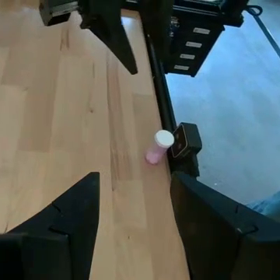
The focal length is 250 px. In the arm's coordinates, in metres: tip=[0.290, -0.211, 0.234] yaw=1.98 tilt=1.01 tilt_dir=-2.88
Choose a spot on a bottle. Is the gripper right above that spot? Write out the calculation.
Bottle: at (157, 148)
Spot straight below the gripper: (74, 275)
Error right in the image ~ 0.100 m
Error up in the image ~ 0.163 m
Image right, in the arm's axes = (cos(yaw), sin(yaw)) = (cos(1.98), sin(1.98)) = (-0.398, 0.917)
Image up, in the arm's axes = (-sin(yaw), cos(yaw)) = (-0.917, -0.398)
Move = error right * image right + error up * image up = 0.100 * (-0.398, 0.917) + 0.163 * (-0.917, -0.398) = (-0.189, 0.027) m
Goal = tip + move = (0.290, -0.211) + (-0.189, 0.027) = (0.101, -0.184) m
Length of the move = sqrt((-0.189)**2 + 0.027**2) = 0.191 m
Lined up (within 0.02 m)? 0.191 >= 0.02, so no
